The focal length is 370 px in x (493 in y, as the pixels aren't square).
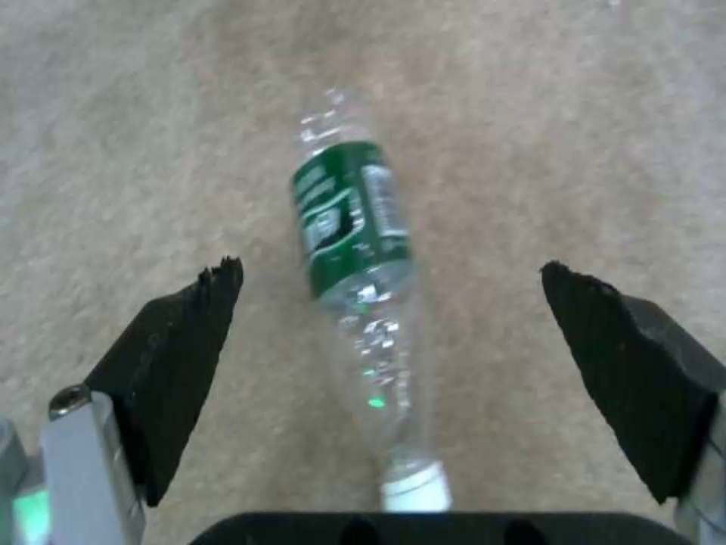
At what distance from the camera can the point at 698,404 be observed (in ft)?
0.228

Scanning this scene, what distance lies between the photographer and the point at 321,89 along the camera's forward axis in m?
0.285

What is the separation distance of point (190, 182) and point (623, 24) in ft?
1.311

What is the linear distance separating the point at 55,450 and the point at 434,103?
28.4cm

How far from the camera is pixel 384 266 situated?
18.5 cm

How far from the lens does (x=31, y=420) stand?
0.200 meters

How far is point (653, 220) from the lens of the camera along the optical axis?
27.7 centimetres

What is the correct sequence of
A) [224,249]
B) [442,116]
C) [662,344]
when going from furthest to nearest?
1. [442,116]
2. [224,249]
3. [662,344]

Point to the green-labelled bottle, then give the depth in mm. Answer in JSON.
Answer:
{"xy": [355, 258], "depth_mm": 181}

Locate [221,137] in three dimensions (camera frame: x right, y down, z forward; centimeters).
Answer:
(-10.3, -7.4, 26.4)

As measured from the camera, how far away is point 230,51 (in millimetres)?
289

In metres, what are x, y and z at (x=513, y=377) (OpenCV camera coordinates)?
(0.094, 0.049, 0.229)

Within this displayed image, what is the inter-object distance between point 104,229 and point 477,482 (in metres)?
0.259

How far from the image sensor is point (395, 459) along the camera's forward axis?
0.191 meters

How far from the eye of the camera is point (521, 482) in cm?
21.1

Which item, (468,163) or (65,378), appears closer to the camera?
(65,378)

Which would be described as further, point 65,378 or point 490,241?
point 490,241

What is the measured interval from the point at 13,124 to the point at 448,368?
31.9 centimetres
